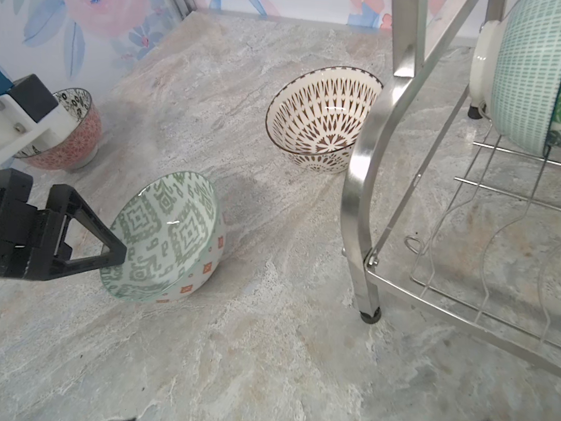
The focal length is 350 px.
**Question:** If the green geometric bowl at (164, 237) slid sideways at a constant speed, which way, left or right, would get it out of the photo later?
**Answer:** right

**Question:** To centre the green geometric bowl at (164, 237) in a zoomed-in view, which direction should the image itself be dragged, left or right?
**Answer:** right

